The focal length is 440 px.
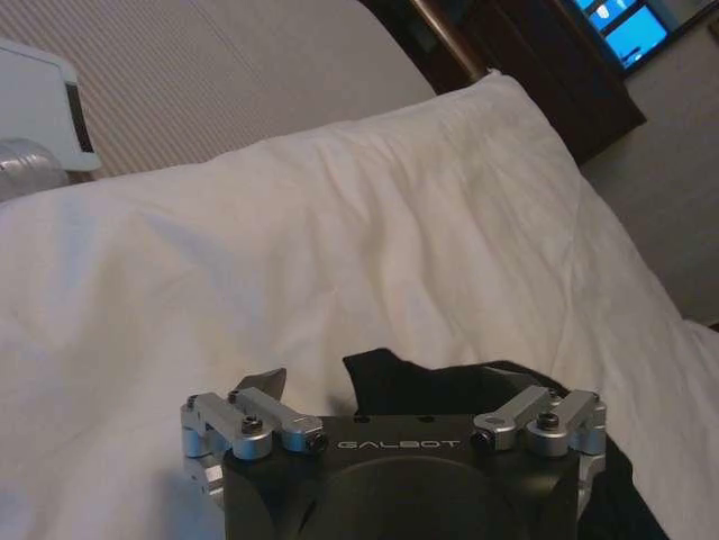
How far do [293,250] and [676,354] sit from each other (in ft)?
3.004

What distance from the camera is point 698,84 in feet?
8.767

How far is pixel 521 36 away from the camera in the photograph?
250.6 cm

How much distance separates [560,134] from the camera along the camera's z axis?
2.621 meters

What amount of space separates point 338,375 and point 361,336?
0.102 feet

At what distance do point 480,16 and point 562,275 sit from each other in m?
2.514

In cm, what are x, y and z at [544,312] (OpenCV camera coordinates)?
(18.3, 3.4, 44.8)

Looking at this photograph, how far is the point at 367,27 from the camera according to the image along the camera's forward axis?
1.234 m

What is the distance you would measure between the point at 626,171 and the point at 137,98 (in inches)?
129.29

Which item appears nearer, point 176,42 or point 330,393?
point 330,393

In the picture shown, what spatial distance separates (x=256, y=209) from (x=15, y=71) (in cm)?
30.0

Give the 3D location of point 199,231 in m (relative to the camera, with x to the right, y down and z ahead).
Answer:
(-0.083, -0.024, 0.224)

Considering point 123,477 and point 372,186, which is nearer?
point 123,477

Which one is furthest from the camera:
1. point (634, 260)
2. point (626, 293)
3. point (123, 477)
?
point (634, 260)

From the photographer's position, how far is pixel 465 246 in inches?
16.78

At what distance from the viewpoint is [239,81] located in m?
0.638

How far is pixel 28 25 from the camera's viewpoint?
43.0 cm

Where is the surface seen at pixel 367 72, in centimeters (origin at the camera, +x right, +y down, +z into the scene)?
(1.2, -48.2, 103.7)

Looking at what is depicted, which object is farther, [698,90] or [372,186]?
[698,90]

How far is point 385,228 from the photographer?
0.343 m

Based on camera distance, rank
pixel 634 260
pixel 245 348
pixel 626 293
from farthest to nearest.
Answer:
pixel 634 260
pixel 626 293
pixel 245 348

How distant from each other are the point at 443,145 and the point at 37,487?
0.502m

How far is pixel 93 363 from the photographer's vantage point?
16.2 centimetres
